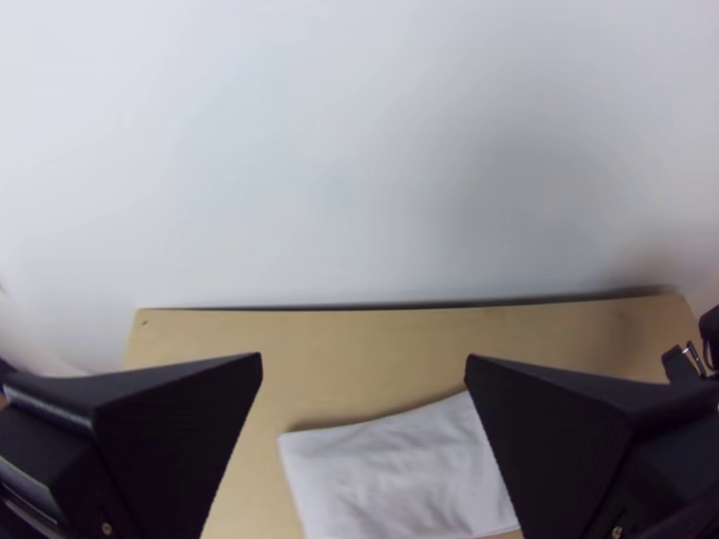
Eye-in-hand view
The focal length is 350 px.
z offset the spot at pixel (647, 230) from the spot at pixel (384, 182):
10.2 cm.
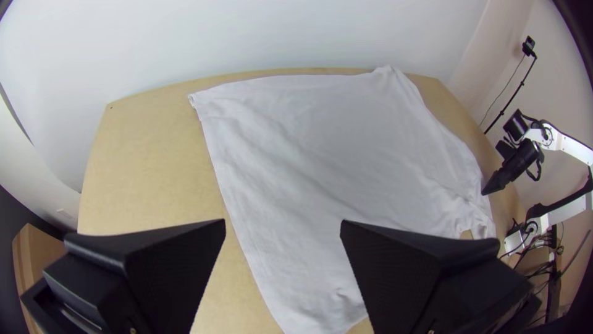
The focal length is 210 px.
z offset the spot at pixel (344, 17) from the spot at pixel (193, 272):
38.2 cm.
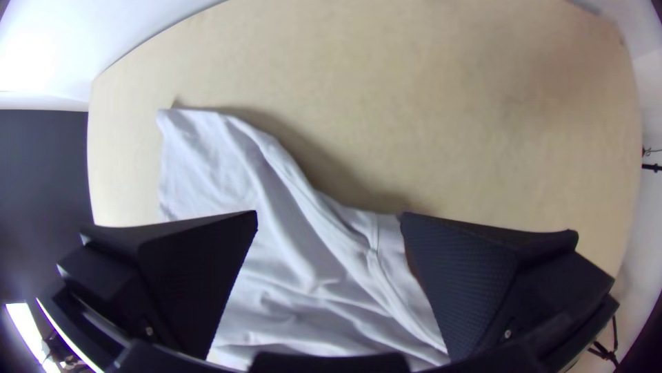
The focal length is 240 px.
z offset the spot at pixel (386, 290) from the spot at pixel (513, 225):
3.5 cm.
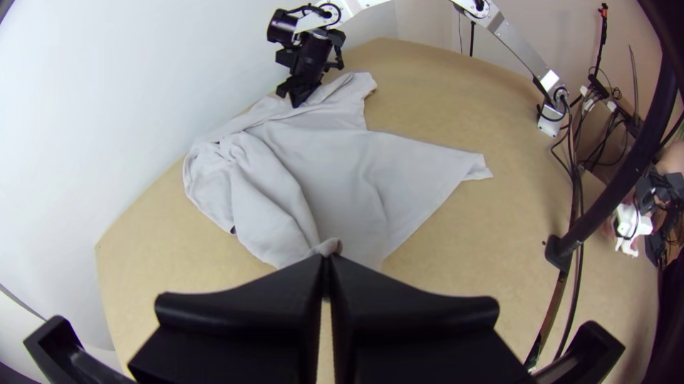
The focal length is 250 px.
z offset the spot at pixel (162, 163) from the spot at pixel (421, 185):
16.9 cm.
